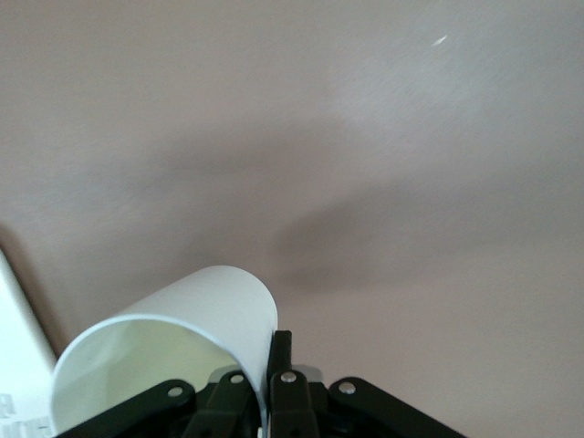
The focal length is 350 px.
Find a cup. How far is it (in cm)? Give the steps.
Position in the image: (210, 321)
Edges: (66, 349), (268, 349)
Apparent span = 268 - 66 = 202 px
True span ≈ 7.1 cm
Depth = focal length · true span / apparent span = 350 · 7.1 / 202 = 12.3 cm
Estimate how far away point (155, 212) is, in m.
0.250
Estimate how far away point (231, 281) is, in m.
0.166
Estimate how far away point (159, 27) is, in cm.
22.0
